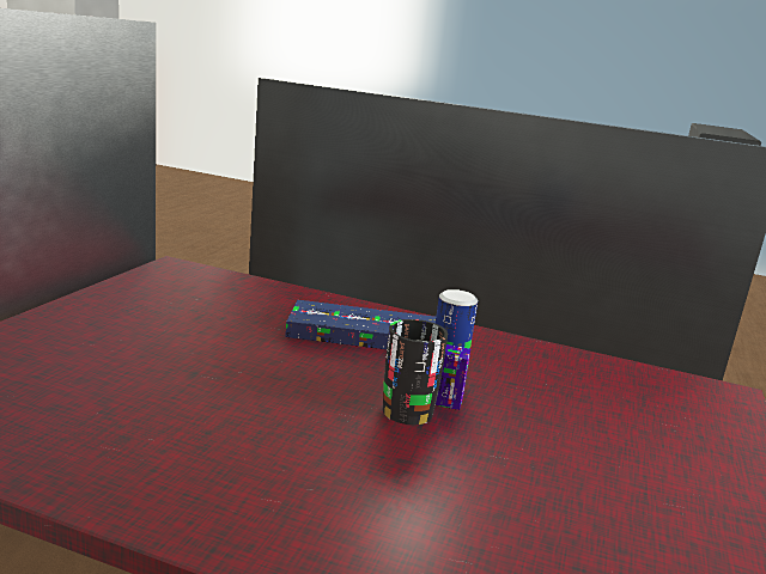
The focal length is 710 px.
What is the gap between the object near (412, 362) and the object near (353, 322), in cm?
15.1
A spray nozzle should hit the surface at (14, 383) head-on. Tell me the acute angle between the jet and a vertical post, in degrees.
0
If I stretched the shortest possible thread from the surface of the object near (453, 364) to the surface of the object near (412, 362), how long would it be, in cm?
0.8
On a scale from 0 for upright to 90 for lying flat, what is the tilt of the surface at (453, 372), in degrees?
0
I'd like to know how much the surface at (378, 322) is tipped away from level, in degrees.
0
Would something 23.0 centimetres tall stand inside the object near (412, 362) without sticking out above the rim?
No
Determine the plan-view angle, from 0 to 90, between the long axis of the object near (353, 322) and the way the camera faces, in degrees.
89
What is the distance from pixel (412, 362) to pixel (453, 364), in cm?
8.4
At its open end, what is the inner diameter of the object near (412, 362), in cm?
6.5
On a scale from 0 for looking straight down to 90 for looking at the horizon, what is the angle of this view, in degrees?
71
